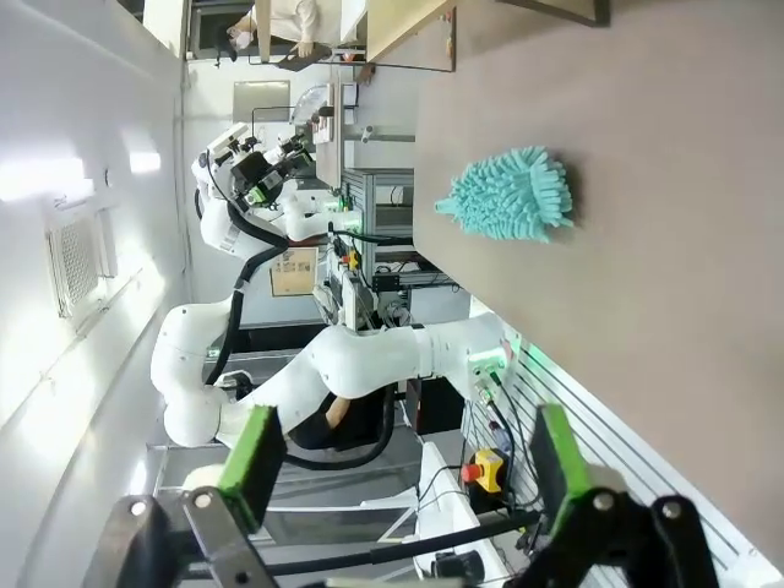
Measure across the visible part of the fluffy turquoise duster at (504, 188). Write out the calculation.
True size ≈ 10.4 cm
Opposite edges: (504, 154), (504, 238)
Size in the image = 238 - 154 = 84 px
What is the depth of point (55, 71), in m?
2.169
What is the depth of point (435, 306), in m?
2.472
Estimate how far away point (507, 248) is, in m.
0.623
